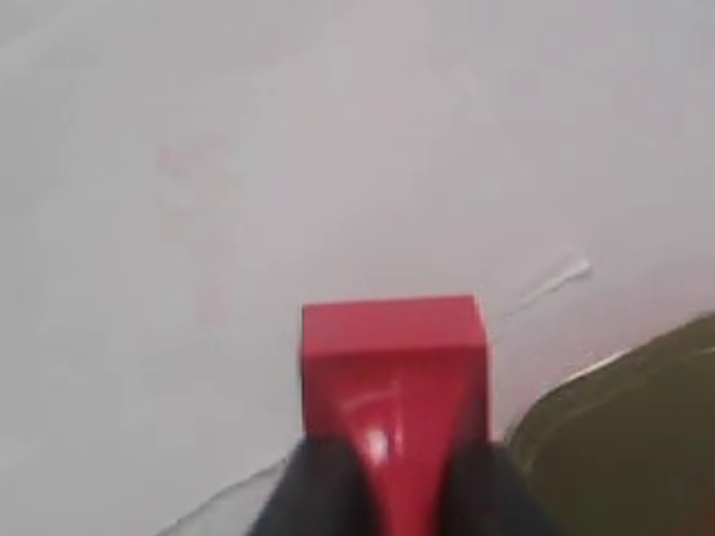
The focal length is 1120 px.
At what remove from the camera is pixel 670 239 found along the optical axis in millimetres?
258

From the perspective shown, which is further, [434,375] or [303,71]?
[303,71]

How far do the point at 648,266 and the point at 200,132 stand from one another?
10.7cm

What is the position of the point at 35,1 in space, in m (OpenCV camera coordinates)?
(-0.071, -0.059, 0.252)

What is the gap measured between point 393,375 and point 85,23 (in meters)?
0.16

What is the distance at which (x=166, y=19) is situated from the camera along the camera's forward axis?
253 mm

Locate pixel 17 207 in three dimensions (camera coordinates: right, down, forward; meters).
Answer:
(-0.075, -0.013, 0.250)

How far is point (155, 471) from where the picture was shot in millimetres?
250

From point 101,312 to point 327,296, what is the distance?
0.05m

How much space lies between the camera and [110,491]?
249 millimetres

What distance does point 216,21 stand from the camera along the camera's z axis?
25.4cm

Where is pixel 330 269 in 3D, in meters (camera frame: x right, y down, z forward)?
(-0.006, 0.000, 0.254)

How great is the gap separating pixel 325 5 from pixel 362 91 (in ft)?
0.07

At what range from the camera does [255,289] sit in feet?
0.83

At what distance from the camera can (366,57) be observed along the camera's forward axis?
0.26 m

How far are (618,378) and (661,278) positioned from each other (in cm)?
2.5

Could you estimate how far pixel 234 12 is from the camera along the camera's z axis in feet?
0.83

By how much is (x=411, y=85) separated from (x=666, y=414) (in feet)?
0.31

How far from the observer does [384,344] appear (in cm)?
12.1

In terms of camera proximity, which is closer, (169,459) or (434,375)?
(434,375)
